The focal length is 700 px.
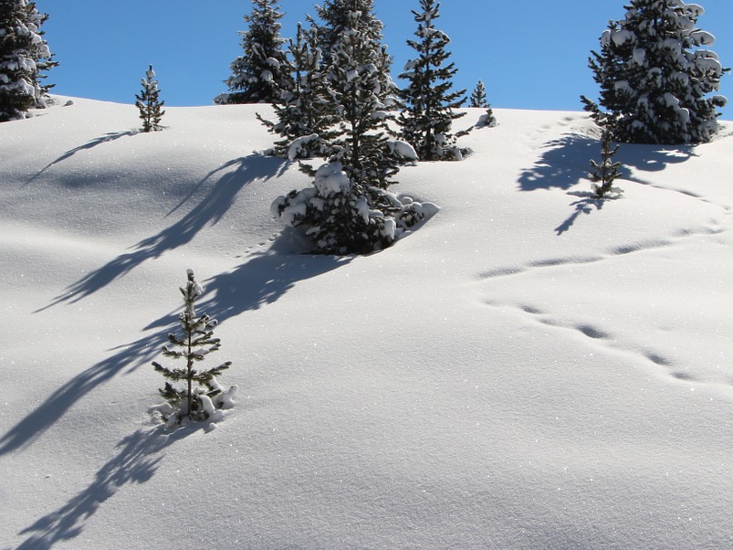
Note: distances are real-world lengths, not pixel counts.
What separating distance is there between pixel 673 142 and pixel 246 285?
17.6 meters

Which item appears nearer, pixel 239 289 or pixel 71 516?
pixel 71 516

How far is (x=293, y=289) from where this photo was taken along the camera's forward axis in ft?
43.3

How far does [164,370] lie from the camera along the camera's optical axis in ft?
27.9

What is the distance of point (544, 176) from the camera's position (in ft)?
61.5

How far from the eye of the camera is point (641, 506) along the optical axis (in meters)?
6.33

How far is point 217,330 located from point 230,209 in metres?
6.53

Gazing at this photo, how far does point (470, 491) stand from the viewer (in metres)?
6.77

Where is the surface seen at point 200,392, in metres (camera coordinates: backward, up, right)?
(-9.13, -1.56, -2.21)

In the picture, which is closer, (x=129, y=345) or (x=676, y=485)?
(x=676, y=485)

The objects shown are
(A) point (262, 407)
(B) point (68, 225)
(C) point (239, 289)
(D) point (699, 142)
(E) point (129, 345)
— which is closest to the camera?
(A) point (262, 407)

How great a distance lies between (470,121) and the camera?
29.6 metres

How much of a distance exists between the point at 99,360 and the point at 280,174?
379 inches

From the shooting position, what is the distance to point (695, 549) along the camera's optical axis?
585cm

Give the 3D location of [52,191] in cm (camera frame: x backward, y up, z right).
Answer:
(-1917, 237, -890)

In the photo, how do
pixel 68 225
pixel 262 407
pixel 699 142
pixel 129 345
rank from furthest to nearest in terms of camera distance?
pixel 699 142 → pixel 68 225 → pixel 129 345 → pixel 262 407

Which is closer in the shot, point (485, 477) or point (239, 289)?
point (485, 477)

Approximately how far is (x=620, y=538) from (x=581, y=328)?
163 inches

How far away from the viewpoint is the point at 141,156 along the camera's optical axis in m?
20.6

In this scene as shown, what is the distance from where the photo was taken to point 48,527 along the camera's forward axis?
7121mm

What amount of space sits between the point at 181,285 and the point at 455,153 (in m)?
10.8

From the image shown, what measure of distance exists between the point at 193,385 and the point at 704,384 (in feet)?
20.6

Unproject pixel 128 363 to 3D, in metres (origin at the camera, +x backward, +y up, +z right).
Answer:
(-10.34, -1.33, -3.62)
